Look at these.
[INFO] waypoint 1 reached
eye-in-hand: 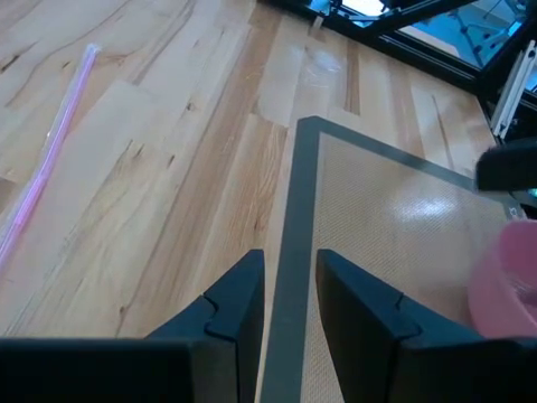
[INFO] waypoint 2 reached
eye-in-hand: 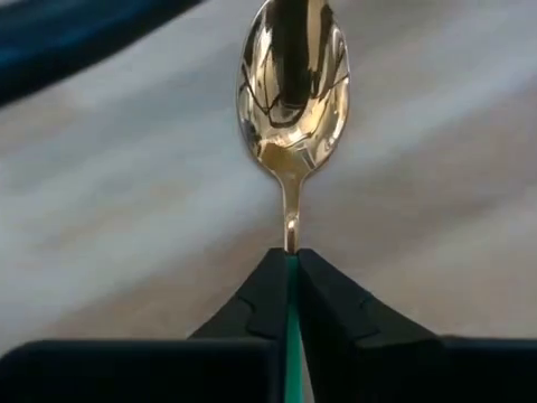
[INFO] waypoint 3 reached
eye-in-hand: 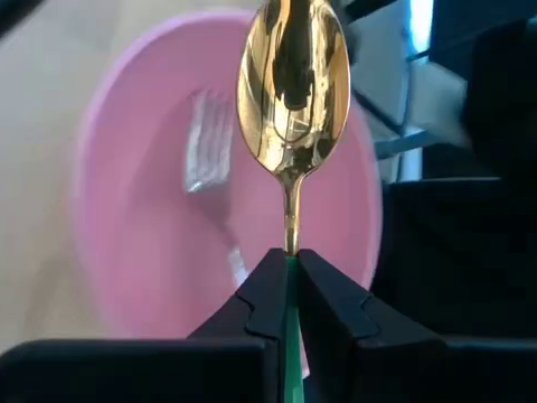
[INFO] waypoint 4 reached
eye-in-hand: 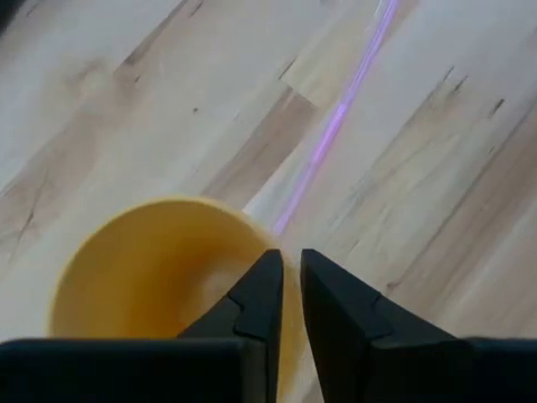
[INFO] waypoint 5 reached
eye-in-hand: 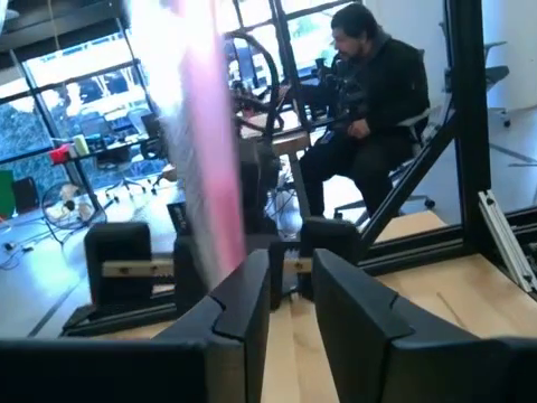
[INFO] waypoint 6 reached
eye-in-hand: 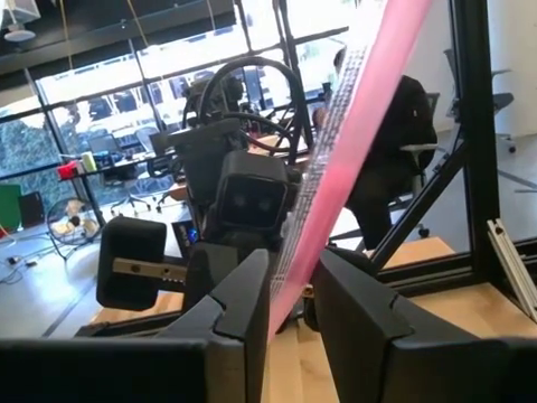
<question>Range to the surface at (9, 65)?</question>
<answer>4196 mm.</answer>
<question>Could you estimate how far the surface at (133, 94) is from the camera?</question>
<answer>4341 mm.</answer>
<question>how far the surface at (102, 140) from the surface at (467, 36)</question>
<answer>4590 mm.</answer>
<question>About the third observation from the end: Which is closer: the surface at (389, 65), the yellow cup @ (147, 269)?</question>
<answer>The yellow cup @ (147, 269).</answer>
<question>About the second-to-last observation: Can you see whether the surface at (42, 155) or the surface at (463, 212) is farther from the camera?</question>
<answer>The surface at (42, 155).</answer>
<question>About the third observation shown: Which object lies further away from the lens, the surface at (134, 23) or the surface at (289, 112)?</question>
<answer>The surface at (134, 23).</answer>
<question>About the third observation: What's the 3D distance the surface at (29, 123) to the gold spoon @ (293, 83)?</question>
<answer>120 mm.</answer>
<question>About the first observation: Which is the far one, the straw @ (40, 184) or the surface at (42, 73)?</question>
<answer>The surface at (42, 73).</answer>
